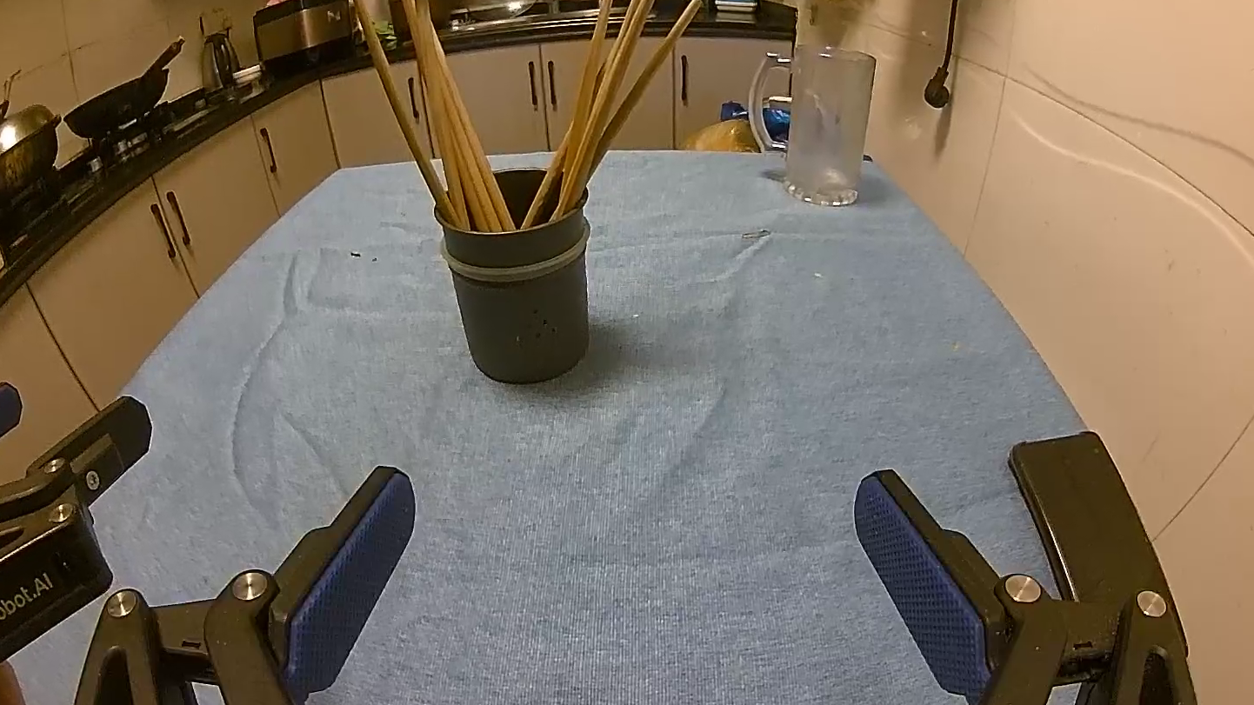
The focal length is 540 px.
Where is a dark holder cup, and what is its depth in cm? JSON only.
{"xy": [521, 284], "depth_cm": 26.3}
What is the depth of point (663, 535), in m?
0.22
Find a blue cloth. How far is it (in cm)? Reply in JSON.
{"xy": [637, 598], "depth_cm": 19.9}
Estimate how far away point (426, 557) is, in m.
0.21
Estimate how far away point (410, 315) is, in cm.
35.7
